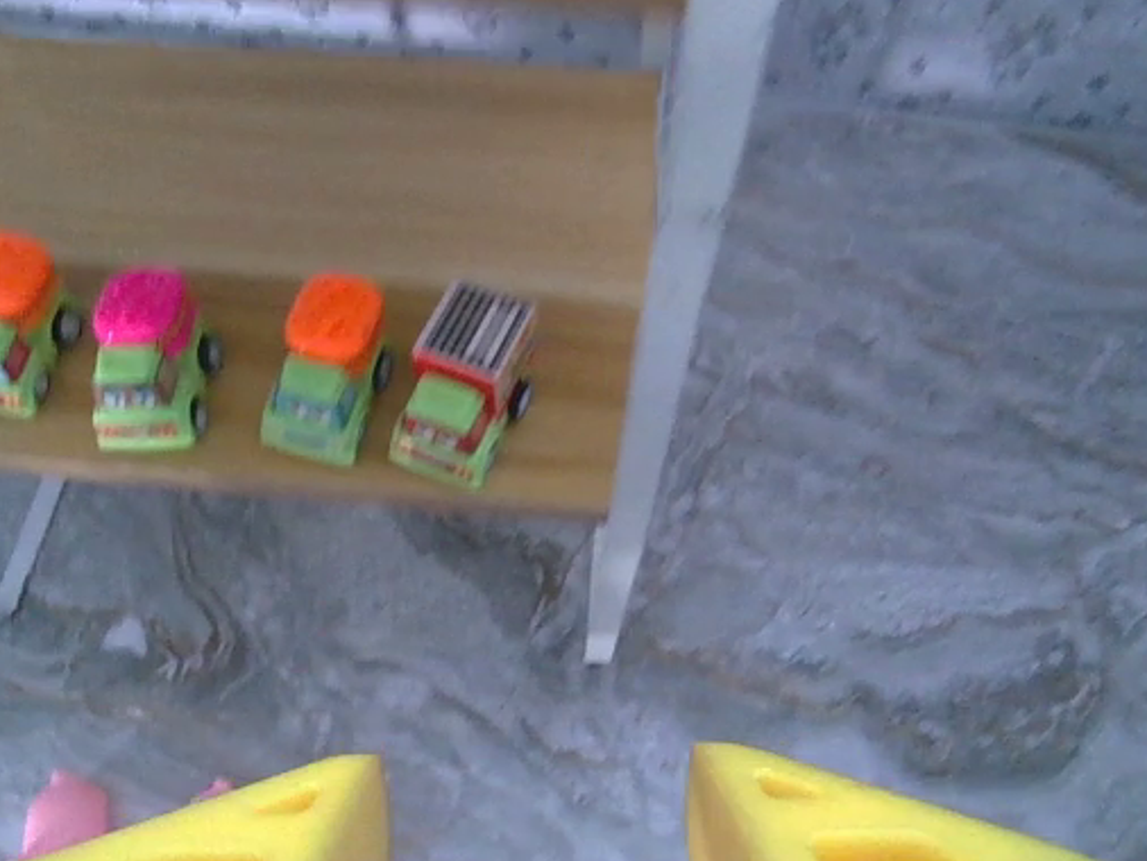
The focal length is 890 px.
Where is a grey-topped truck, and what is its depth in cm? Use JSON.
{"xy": [465, 379], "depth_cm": 24.9}
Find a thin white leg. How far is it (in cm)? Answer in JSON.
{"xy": [672, 254], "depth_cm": 16.1}
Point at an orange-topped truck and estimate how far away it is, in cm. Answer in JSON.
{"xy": [1, 325], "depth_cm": 26.3}
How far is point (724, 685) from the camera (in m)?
0.40
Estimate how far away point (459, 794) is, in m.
0.38
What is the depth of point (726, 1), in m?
0.12
